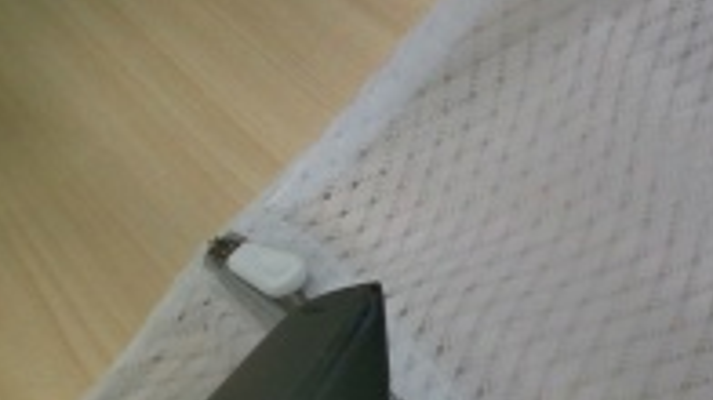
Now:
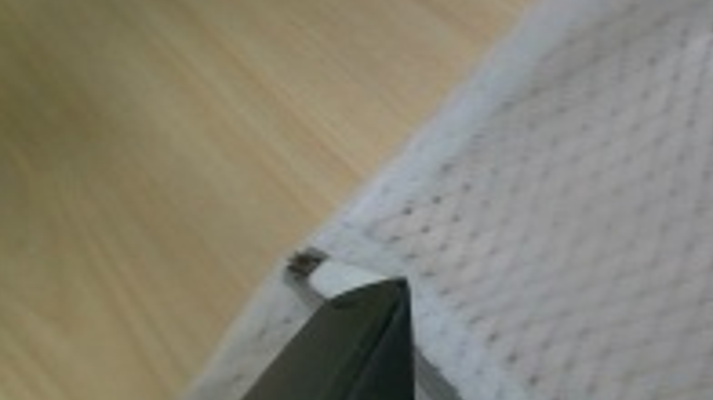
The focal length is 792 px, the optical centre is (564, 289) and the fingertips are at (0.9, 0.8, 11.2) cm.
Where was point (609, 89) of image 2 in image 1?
[517, 74]
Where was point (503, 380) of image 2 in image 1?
[432, 369]
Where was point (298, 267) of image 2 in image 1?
[217, 251]
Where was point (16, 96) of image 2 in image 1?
out of view
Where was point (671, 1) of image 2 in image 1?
out of view
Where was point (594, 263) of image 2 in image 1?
[504, 242]
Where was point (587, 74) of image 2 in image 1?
[496, 60]
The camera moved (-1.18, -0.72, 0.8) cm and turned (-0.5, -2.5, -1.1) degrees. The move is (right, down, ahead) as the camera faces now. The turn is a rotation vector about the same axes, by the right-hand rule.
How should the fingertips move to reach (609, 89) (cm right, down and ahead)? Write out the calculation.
In image 1: (517, 74)
Lens distortion: small
Without the rotation = (517, 74) rotated by (0.5, 2.5, 1.1) degrees = (556, 66)
Parallax in x = 556 - 609 = -53 px
Pixels from centre = 556 - 564 = -8 px
Depth = (focal length * move right - pixels from centre * move ahead) / parallax = (792 * (-1.18) - (-8) * 0.8) / (-53) = (-934.56 - (-6.4)) / (-53) = -928.16 / (-53) = 17.5 cm
Right of the camera = (x - centre x) * depth / focal length = (609 - 564) * 17.5 / 792 = 1.0 cm
Down from the camera = (y - centre y) * depth / focal length = (89 - 289) * 17.5 / 792 = -4.4 cm
Offset = (right, down, depth) - fingertips = (1.0, -4.4, 17.5) - (0.9, 0.8, 11.2) = (0.1, -5.2, 6.3) cm
Between the fingers? no
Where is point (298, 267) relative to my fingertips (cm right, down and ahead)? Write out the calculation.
In image 1: (217, 251)
Lens distortion: small
Without the rotation = (217, 251) rotated by (0.5, 2.5, 1.1) degrees = (258, 239)
Parallax in x = 258 - 298 = -40 px
Pixels from centre = 258 - 564 = -306 px
Depth = (focal length * move right - pixels from centre * move ahead) / parallax = (792 * (-1.18) - (-306) * 0.8) / (-40) = (-934.56 - (-244.8)) / (-40) = -689.76 / (-40) = 17.2 cm
Right of the camera = (x - centre x) * depth / focal length = (298 - 564) * 17.2 / 792 = -5.8 cm
Down from the camera = (y - centre y) * depth / focal length = (267 - 289) * 17.2 / 792 = -0.5 cm
Offset = (right, down, depth) - fingertips = (-5.8, -0.5, 17.2) - (0.9, 0.8, 11.2) = (-6.7, -1.3, 6.0) cm
Between the fingers? no
